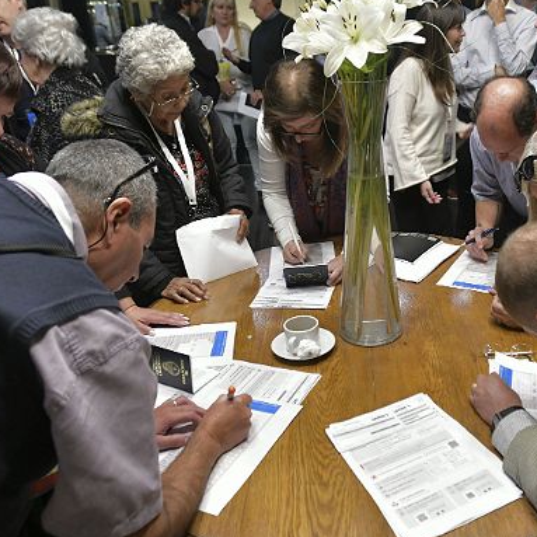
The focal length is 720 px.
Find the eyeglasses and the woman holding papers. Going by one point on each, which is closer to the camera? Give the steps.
Eyeglasses: at (118, 188), depth ≈ 112.0 cm
Woman holding papers: at (171, 150), depth ≈ 193.5 cm
Comparison: 112.0 < 193.5
Closer: eyeglasses
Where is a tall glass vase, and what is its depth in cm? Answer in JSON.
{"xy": [366, 215], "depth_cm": 138.4}
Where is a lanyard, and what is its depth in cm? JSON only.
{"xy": [185, 159], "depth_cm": 194.3}
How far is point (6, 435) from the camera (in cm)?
89.8
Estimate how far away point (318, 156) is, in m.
1.851
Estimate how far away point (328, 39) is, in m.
1.236
